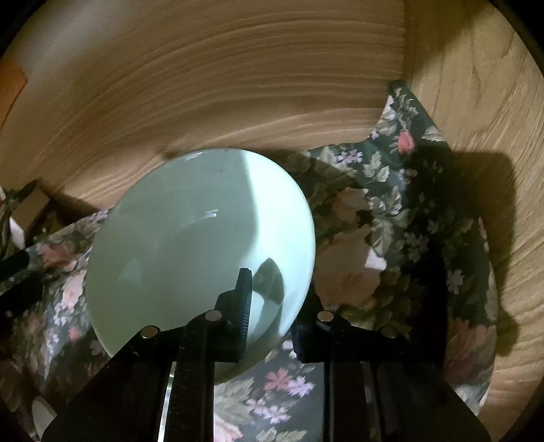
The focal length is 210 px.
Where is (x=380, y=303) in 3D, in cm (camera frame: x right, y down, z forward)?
(6.8, 4.6, 10.4)

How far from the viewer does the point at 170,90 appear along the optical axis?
0.122 meters

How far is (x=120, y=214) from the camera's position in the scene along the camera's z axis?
135 millimetres

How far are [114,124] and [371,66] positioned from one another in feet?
0.707

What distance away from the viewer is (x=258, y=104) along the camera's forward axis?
14.3 centimetres

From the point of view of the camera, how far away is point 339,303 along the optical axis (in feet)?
0.367

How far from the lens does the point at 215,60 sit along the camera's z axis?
108 millimetres

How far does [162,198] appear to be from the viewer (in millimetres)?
151

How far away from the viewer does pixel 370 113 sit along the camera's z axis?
0.146m

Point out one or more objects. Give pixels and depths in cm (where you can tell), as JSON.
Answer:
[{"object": "pale green bowl", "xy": [190, 245], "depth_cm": 15.8}, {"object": "floral cloth", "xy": [391, 218], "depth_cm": 13.6}, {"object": "side wall", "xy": [476, 102]}]

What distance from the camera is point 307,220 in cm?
9.3

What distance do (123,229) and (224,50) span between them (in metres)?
0.150

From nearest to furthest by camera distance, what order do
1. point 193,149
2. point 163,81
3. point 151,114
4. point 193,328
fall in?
point 193,328, point 163,81, point 151,114, point 193,149

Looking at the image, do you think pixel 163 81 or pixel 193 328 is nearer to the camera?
pixel 193 328

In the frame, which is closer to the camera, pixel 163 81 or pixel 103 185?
pixel 163 81

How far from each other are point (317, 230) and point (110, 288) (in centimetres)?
15.6

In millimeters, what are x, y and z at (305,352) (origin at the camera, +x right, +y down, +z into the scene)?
(15, 48, 67)

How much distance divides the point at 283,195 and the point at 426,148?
9.7 cm
